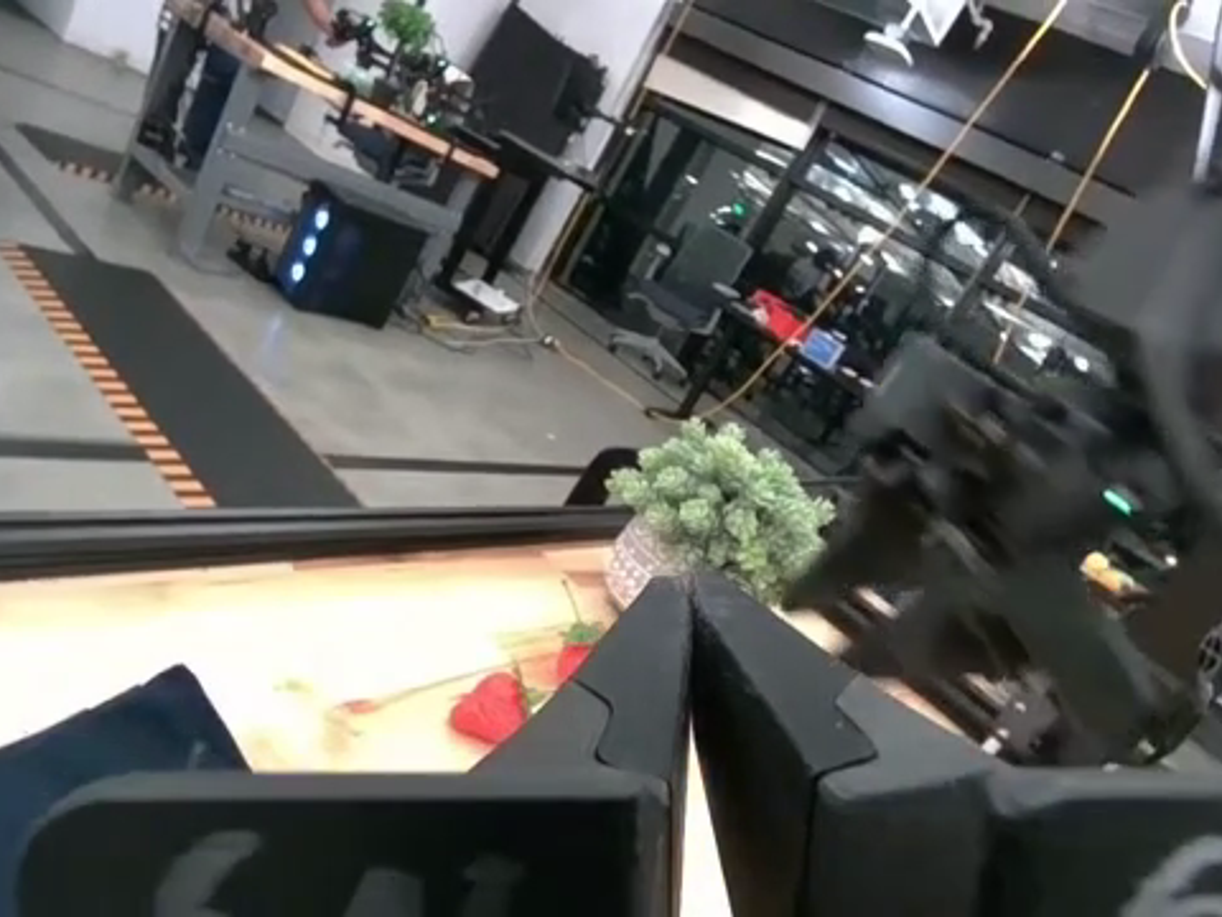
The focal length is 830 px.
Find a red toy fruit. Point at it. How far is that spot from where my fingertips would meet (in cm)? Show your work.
Where the fingertips would meet: at (682, 611), depth ≈ 11.0 cm
Red toy fruit: at (492, 709), depth ≈ 37.2 cm
Forward = object depth - fingertip depth = 37.2 - 11.0 = 26.2 cm
Right of the fingertips ≈ -6.2 cm
Down from the fingertips ≈ 9.0 cm
Total distance = sqrt(forward^2 + right^2 + down^2) = sqrt(26.2^2 + (-6.2)^2 + 9.0^2) = 28.4 cm
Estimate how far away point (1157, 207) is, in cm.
27.2
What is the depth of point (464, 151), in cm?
344.5
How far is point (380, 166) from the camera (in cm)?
357.5
